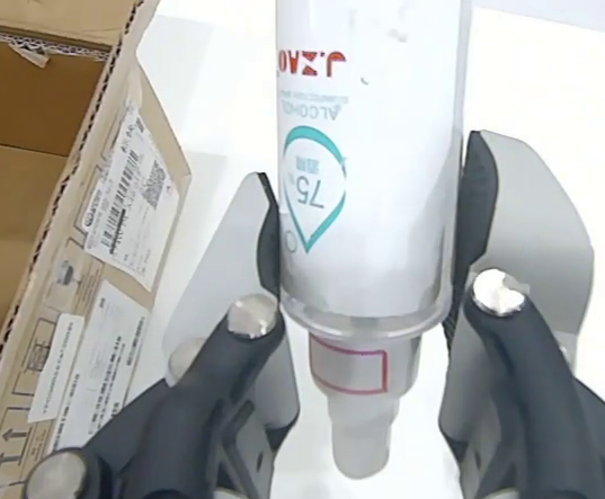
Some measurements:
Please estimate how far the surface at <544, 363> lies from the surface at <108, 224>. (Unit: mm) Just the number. 277
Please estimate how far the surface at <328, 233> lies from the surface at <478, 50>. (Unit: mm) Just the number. 434
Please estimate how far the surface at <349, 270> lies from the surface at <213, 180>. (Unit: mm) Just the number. 352
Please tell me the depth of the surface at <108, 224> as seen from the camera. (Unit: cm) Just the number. 31
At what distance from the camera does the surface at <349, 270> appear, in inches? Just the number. 4
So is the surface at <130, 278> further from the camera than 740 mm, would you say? no
